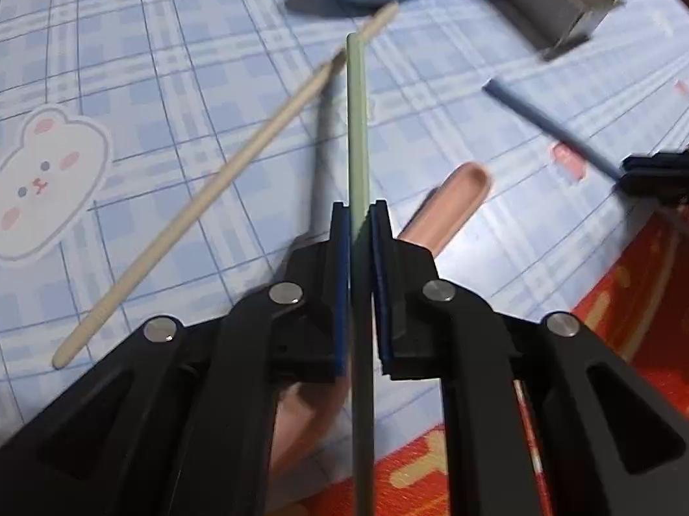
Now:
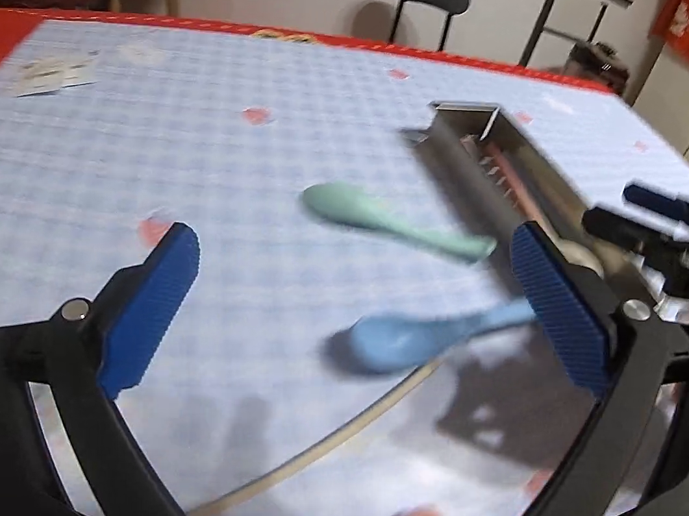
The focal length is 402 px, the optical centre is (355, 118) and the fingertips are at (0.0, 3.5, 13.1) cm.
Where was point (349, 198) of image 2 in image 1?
out of view
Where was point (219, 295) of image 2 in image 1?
out of view
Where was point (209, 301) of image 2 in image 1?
out of view
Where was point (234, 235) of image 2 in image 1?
out of view
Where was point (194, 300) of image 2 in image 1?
[139, 0]
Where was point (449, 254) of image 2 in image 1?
out of view
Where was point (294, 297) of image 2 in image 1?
out of view
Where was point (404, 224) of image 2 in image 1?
out of view
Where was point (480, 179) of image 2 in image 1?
out of view
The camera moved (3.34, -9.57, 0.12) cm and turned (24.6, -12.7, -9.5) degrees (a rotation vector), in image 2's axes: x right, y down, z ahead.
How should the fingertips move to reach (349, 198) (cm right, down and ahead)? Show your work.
Match in image 1: out of view, so can't triangulate
Depth ≈ 28.7 cm
Right of the camera = (x - centre x) × depth / focal length = (349 - 355) × 28.7 / 402 = -0.4 cm
Down from the camera = (y - centre y) × depth / focal length = (198 - 118) × 28.7 / 402 = 5.7 cm
Offset = (right, down, depth) - fingertips = (-0.4, 5.7, 28.7) - (0.0, 3.5, 13.1) = (-0.4, 2.2, 15.6) cm
Between the fingers? no
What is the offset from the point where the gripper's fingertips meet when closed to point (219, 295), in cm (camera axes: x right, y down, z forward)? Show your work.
Match in image 1: out of view, so can't triangulate
Depth ≈ 21.1 cm
Right of the camera ≈ -8.1 cm
Down from the camera ≈ 10.5 cm
Offset = (right, down, depth) - fingertips = (-8.1, 10.5, 21.1) - (0.0, 3.5, 13.1) = (-8.1, 7.0, 8.0) cm
Between the fingers? no
